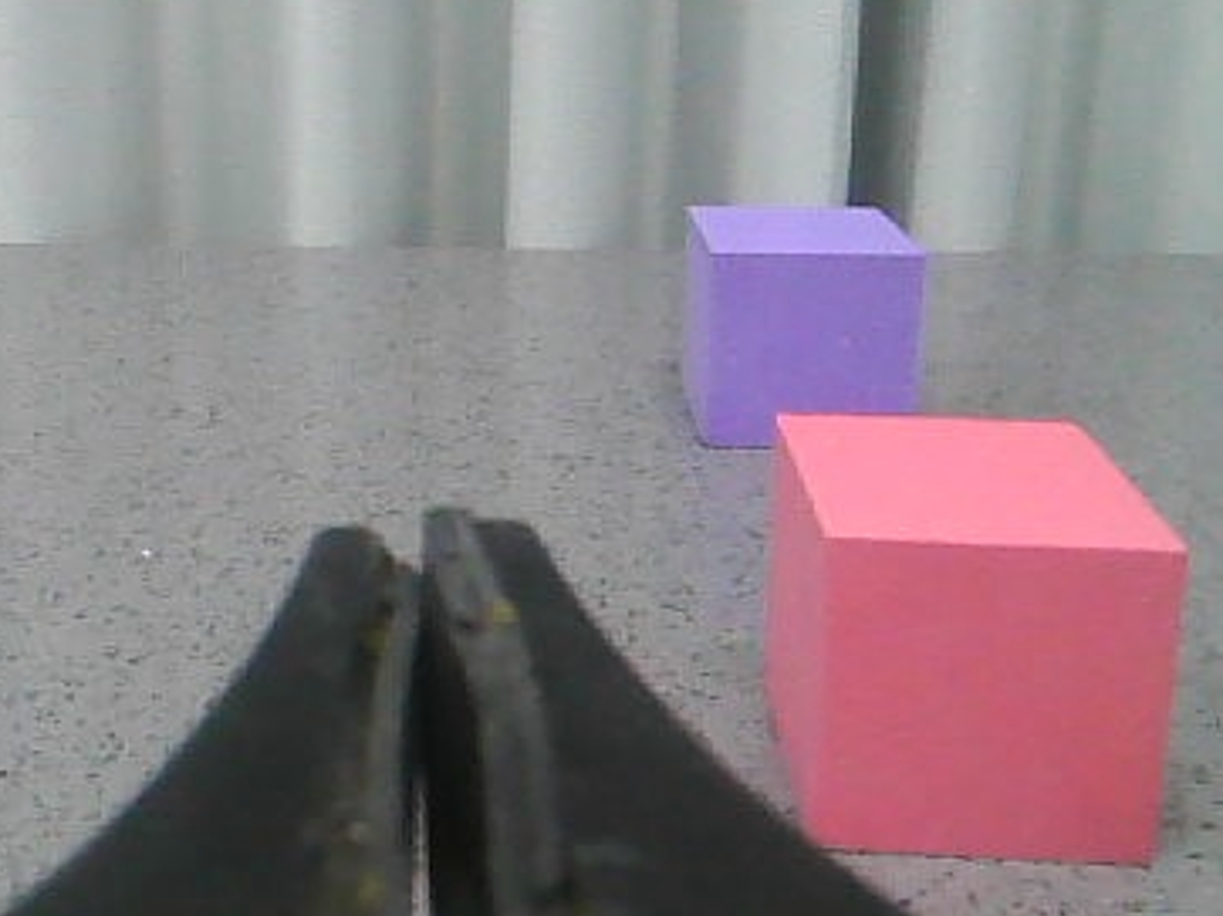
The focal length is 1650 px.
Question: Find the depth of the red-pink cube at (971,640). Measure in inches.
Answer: 11.2in

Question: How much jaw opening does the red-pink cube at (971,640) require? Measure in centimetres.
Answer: 7.8cm

